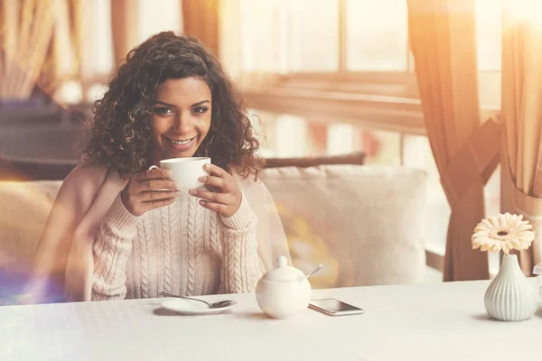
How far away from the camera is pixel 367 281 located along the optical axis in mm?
2508

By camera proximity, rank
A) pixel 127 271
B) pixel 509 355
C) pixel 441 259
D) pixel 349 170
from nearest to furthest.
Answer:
pixel 509 355 < pixel 127 271 < pixel 349 170 < pixel 441 259

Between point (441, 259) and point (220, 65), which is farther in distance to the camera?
point (441, 259)

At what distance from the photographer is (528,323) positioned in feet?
4.80

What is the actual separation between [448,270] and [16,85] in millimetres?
5125

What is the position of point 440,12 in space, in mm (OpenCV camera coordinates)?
(528, -526, 2660)

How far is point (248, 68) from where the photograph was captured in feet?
16.6

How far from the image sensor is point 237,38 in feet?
15.8

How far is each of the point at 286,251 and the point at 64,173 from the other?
0.79m

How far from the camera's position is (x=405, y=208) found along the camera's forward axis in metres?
2.55

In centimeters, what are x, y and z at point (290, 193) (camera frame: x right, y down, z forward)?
(6, 4, 249)

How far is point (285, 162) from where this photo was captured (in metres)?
2.65

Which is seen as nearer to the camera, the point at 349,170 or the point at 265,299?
the point at 265,299

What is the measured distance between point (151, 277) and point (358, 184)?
2.50ft

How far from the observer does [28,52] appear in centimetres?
730

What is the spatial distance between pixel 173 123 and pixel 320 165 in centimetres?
71

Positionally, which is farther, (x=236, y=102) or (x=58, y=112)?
(x=58, y=112)

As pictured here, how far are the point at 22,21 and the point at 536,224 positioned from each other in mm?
5859

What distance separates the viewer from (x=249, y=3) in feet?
16.1

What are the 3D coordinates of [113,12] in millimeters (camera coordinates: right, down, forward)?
(-1234, -1319, 6676)

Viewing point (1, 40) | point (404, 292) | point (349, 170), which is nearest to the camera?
point (404, 292)

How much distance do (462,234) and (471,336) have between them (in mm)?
1297

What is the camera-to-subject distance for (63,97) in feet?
23.6
